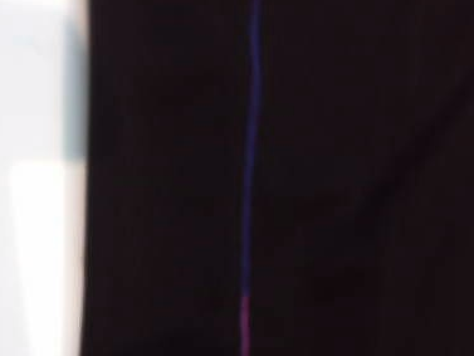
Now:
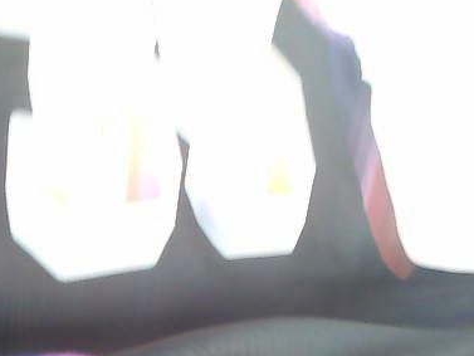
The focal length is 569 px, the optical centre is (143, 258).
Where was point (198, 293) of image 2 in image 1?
out of view
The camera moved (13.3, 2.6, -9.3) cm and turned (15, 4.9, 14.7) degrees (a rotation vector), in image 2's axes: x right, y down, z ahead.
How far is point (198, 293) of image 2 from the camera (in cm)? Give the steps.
Same point in image 1: out of view, so can't triangulate
Depth by eye ≈ 32.1 cm
